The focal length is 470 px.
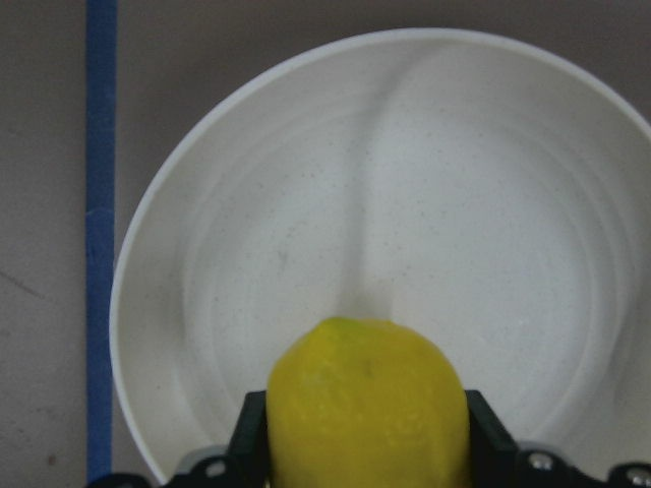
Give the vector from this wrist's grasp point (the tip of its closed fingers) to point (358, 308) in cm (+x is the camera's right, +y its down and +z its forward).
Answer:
(0.0, -3.4, 1.5)

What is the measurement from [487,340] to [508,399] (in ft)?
0.09

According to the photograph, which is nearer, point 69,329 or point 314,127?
point 314,127

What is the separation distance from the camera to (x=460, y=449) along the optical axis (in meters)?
0.13

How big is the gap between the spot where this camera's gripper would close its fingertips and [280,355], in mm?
37

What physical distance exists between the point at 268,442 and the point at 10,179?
0.412 feet

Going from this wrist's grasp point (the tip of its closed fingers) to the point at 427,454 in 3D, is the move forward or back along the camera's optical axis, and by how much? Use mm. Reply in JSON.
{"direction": "back", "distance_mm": 40}

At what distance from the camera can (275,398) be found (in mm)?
135

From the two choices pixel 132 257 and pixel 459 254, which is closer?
pixel 132 257

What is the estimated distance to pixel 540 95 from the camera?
146 mm

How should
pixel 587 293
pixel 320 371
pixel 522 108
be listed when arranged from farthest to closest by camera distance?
pixel 587 293
pixel 522 108
pixel 320 371

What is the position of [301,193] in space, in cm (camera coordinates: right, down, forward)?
(-0.9, -1.7, 16.3)

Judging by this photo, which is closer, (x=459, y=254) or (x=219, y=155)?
(x=219, y=155)

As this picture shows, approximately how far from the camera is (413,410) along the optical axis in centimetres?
12.2

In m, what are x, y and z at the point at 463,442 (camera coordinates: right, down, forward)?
(0.037, 0.054, 0.129)

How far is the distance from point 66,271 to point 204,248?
0.05 meters

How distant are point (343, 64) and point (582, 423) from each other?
0.16 meters

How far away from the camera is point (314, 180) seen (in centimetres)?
16.2

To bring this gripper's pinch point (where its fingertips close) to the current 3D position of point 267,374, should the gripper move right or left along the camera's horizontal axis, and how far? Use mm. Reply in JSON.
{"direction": "left", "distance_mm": 35}

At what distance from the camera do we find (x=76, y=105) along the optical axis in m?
0.16

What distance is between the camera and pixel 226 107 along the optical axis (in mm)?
135

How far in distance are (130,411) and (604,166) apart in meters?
0.17

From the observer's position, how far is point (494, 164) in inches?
6.39

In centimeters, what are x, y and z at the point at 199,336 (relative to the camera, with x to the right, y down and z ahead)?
(-4.6, 3.3, 17.2)

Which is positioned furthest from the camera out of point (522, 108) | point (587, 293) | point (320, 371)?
point (587, 293)

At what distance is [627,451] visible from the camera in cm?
17.4
